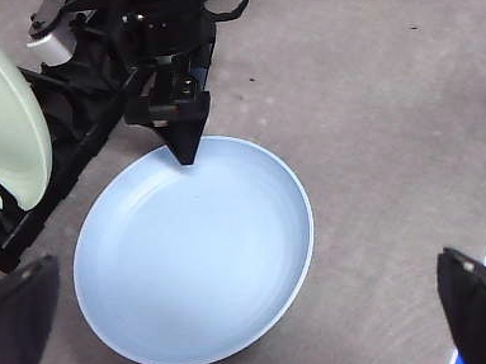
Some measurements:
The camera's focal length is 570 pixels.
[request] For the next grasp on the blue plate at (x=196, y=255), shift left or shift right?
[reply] Left.
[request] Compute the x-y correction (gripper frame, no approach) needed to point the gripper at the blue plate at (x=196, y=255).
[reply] Left: 1.8 inches and down: 6.9 inches.
